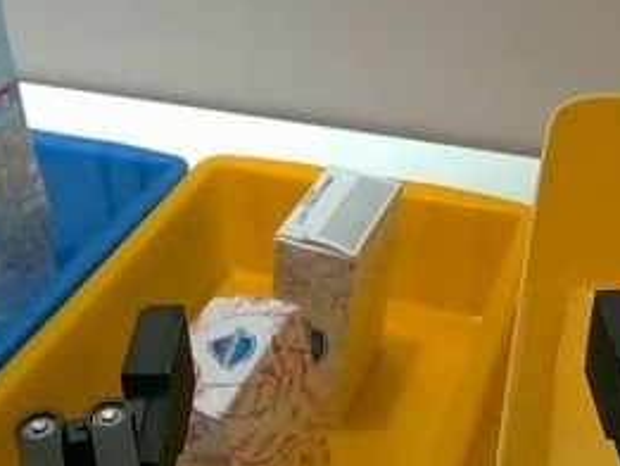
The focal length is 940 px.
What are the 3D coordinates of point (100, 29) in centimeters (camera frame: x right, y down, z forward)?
(-14.9, -14.6, 67.2)

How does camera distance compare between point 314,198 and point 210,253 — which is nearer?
point 314,198

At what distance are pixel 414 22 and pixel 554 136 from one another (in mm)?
201

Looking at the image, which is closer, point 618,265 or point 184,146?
point 618,265

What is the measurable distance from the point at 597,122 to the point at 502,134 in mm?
184

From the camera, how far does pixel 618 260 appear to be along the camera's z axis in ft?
1.47

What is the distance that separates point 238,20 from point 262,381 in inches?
14.53

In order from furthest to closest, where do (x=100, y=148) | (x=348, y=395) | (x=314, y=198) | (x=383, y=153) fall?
(x=383, y=153) → (x=100, y=148) → (x=348, y=395) → (x=314, y=198)

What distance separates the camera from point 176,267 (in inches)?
18.04

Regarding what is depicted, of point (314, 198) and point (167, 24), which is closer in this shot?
point (314, 198)

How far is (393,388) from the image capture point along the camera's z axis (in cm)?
43.9

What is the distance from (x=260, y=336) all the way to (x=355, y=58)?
0.33 metres

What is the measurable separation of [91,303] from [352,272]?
0.370 ft

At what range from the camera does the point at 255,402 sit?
1.008 ft

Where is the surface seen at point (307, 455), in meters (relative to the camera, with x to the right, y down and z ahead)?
(-0.001, 0.083, 0.350)

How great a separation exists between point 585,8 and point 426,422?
26.1 cm

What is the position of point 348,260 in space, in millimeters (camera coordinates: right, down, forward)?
(15, 10, 352)

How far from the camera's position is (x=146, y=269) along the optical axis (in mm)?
429

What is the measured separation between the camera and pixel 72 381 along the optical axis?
383 millimetres

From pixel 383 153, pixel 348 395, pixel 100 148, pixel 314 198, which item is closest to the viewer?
pixel 314 198

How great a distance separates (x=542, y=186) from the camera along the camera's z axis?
0.38 metres

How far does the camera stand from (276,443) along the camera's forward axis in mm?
326

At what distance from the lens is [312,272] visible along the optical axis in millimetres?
362
